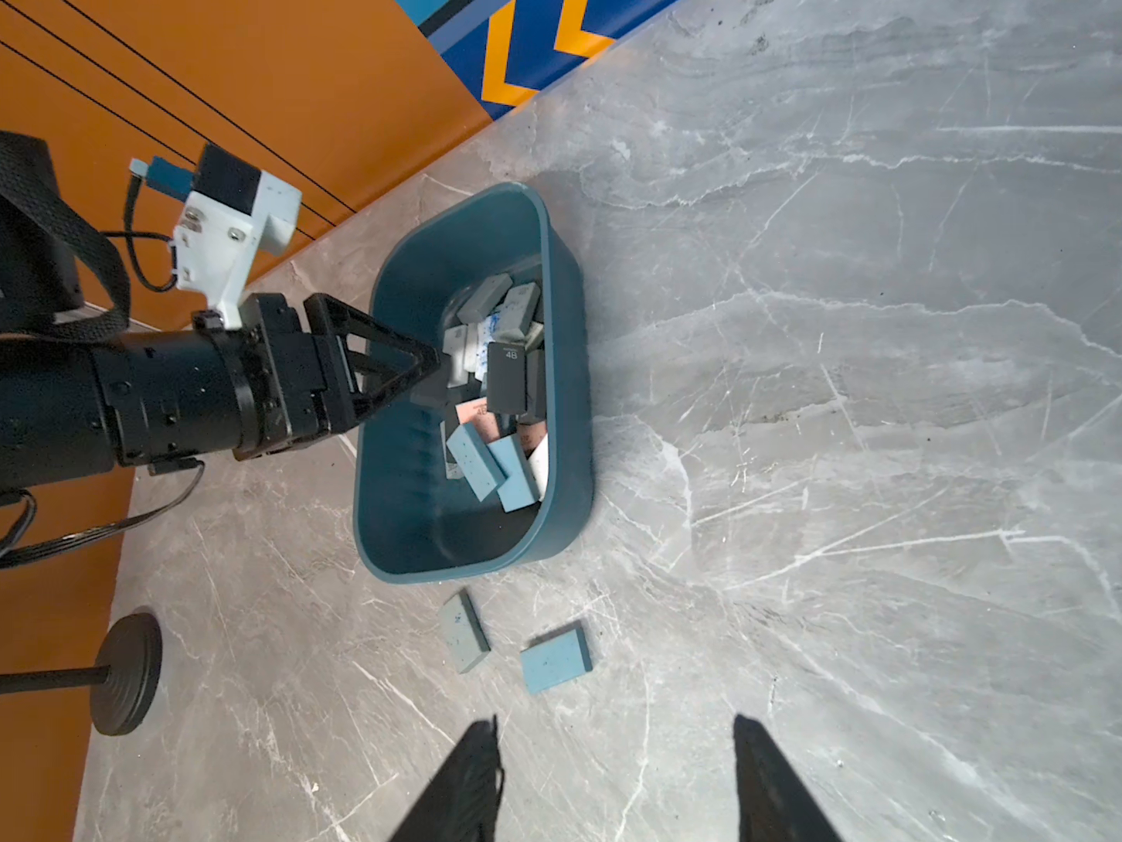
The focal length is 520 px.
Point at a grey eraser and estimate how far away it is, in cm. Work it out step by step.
Location: (464, 635)
Edge pixels: (448, 600), (475, 665)
Apparent size = √((475 − 448)² + (665 − 600)²) = 70 px
Physical size ≈ 4.6 cm
Depth = focal length × physical size ÷ apparent size = 520 × 4.6 ÷ 70 = 34.2 cm
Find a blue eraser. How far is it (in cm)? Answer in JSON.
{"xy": [556, 662], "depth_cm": 32.0}
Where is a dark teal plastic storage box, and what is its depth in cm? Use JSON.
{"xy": [427, 536], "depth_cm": 38.7}
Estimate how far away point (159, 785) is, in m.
0.498
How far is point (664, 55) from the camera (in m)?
0.402
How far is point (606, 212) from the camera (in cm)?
39.4
